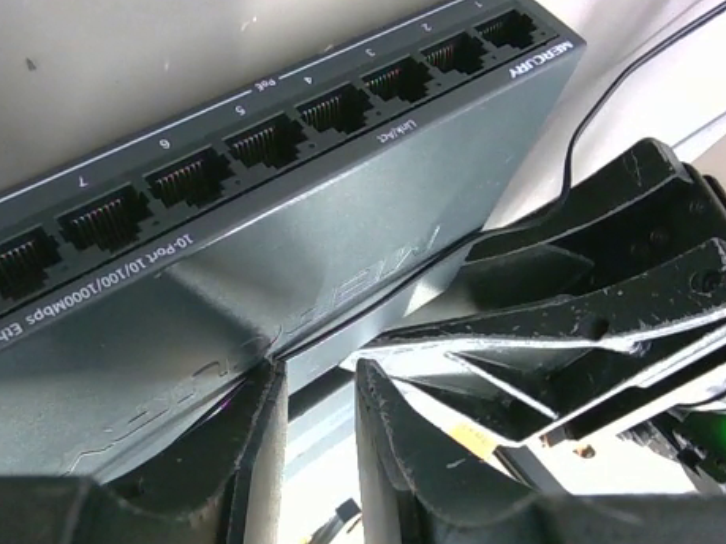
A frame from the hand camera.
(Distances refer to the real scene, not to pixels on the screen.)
the spot at (132,92) to the spot at (331,133) dist: 0.035 m.
which farther the spot at (132,92) vs the spot at (589,258): The spot at (589,258).
camera distance difference the spot at (144,434) vs the spot at (98,236): 0.043 m.
